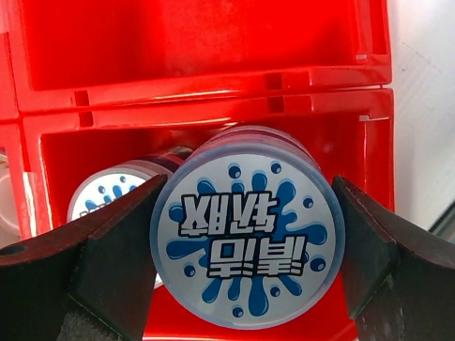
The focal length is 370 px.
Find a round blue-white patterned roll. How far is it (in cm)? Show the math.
Pixel: (247, 231)
Edge pixels: (217, 324), (277, 145)
Span in pixels = √((277 - 217)² + (324 - 145)²) = 189 px
Real span ≈ 5.9 cm
Depth = focal length · real span / span in pixels = 370 · 5.9 / 189 = 11.6 cm
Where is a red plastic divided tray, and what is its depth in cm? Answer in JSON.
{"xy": [319, 125], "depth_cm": 22.3}
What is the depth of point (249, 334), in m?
0.17
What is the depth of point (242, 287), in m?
0.11
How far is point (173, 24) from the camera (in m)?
0.24
